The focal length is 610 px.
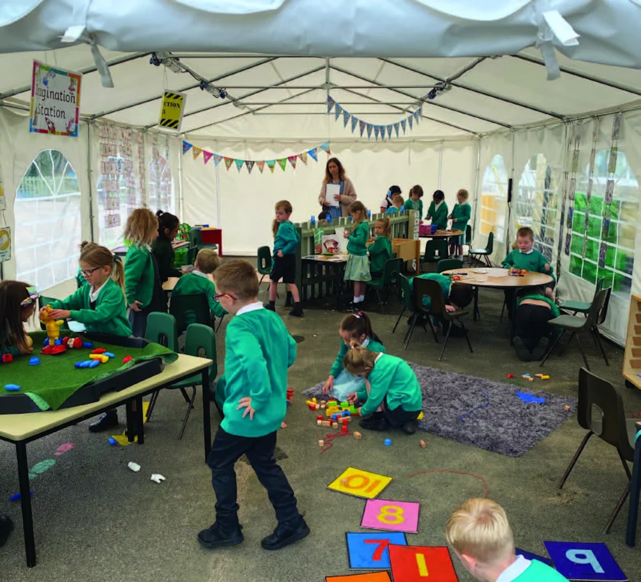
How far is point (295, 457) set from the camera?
4086mm

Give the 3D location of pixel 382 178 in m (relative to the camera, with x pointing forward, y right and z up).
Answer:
(13.57, 1.38, 2.50)

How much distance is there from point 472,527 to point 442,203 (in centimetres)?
1075

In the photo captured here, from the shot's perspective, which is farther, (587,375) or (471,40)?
(587,375)

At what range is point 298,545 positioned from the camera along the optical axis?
312cm

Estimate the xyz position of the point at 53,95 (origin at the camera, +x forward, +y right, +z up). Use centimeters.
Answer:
(548, -240, 175)

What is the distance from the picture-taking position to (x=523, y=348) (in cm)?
664

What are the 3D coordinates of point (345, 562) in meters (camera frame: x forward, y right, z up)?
(2.98, 0.12, -1.32)

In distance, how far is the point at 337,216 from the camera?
10.1m

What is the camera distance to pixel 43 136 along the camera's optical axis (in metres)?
7.14

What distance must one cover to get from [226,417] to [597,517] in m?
2.14

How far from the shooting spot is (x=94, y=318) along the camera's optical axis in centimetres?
378

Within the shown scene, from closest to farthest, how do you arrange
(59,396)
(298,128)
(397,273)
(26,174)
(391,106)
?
(59,396)
(26,174)
(397,273)
(391,106)
(298,128)

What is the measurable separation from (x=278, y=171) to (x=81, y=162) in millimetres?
5629

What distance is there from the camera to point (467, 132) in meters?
12.8

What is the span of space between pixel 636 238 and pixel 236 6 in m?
5.58

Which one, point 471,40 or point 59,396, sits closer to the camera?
point 471,40

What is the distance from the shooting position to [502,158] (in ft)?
38.6

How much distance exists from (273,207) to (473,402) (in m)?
9.57

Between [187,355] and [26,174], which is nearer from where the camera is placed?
[187,355]

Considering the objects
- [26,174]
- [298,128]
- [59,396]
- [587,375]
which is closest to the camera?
[59,396]

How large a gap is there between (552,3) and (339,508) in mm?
2702

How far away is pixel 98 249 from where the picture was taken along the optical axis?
3951mm
